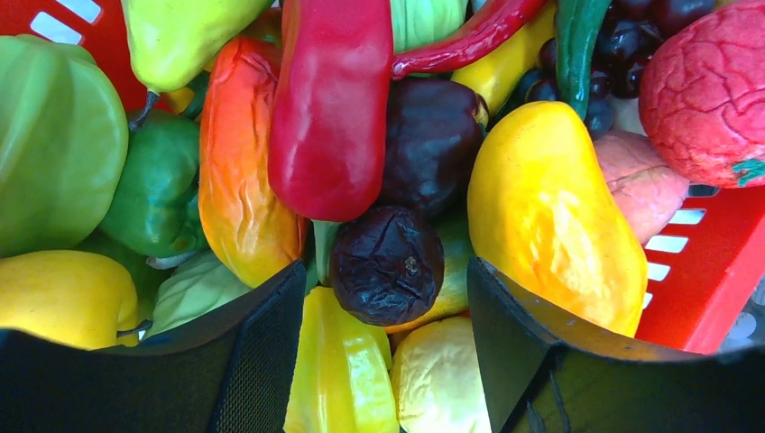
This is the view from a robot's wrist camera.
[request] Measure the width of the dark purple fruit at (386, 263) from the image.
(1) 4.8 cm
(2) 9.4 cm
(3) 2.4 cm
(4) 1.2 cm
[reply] 1
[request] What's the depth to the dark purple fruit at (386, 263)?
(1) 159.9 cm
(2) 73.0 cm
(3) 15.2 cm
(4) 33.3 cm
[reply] 3
